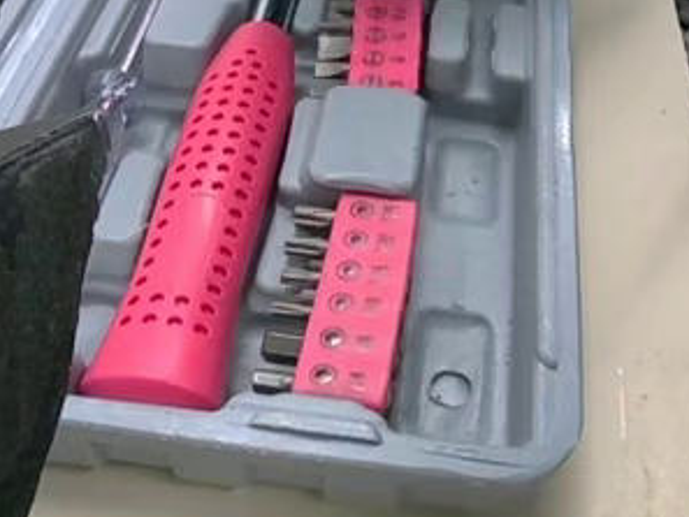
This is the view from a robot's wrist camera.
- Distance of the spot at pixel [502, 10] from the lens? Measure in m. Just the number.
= 0.225
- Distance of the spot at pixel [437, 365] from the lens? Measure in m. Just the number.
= 0.166
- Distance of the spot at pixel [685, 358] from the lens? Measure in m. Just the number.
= 0.173
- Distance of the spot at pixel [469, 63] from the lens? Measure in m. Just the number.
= 0.214
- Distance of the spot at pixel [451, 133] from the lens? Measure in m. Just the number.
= 0.205
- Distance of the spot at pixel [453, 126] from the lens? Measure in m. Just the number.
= 0.206
